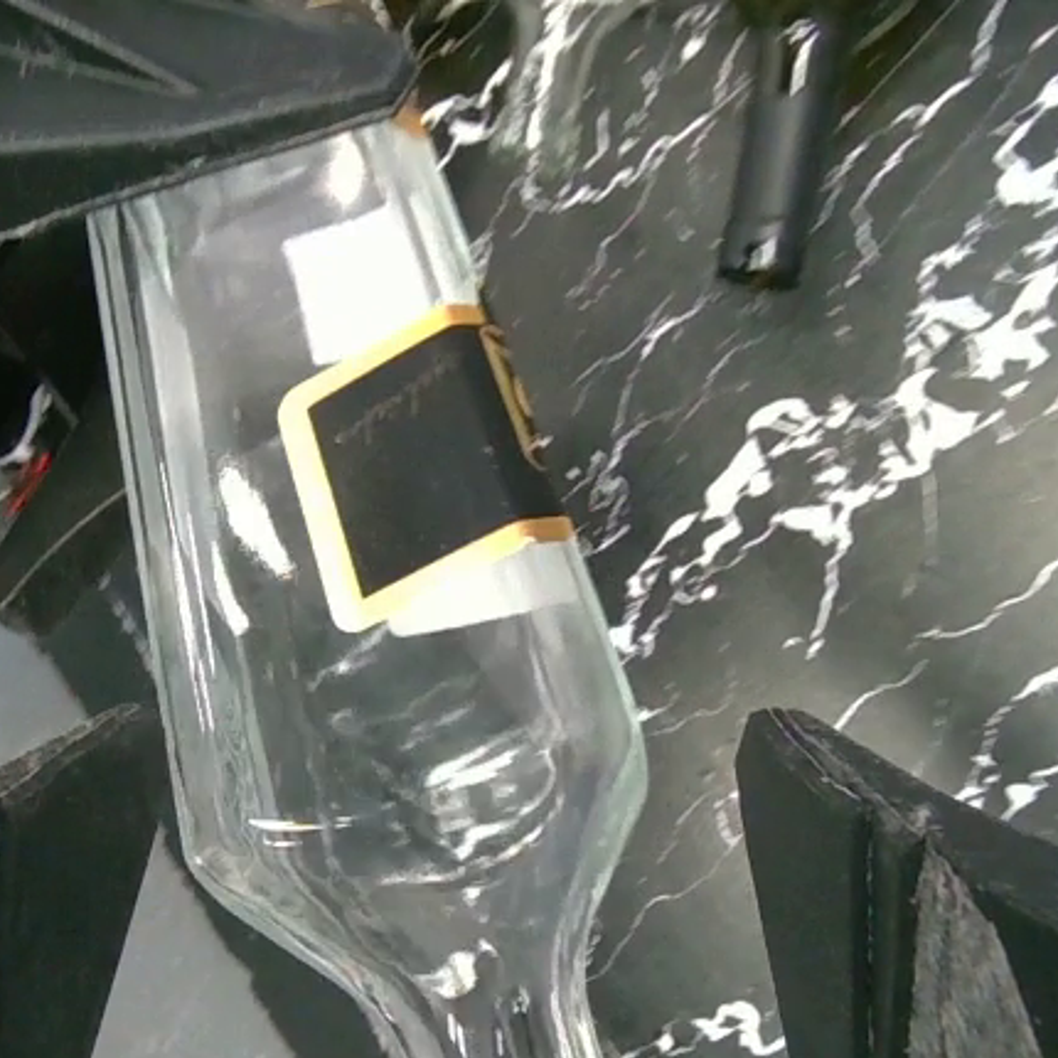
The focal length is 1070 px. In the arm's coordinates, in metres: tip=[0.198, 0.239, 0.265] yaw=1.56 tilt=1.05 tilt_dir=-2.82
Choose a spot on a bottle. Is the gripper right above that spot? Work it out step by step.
Bottle: pixel (404, 727)
Spot straight below the gripper: (454, 727)
Gap right in the image ≈ -0.005 m
Gap up in the image ≈ 0.001 m
Image right, in the arm's axes = (cos(yaw), sin(yaw)) = (cos(1.56), sin(1.56)) = (0.011, 1.000)
Image up, in the arm's axes = (-sin(yaw), cos(yaw)) = (-1.000, 0.011)
Move = gap right × image right + gap up × image up = -0.005 × (0.011, 1.000) + 0.001 × (-1.000, 0.011) = (-0.001, -0.005) m
Target = tip + move = (0.198, 0.239) + (-0.001, -0.005) = (0.197, 0.234) m
Length of the move = √((-0.001)² + (-0.005)²) = 0.005 m
Lined up (within 0.02 m)? 0.005 < 0.02, so yes
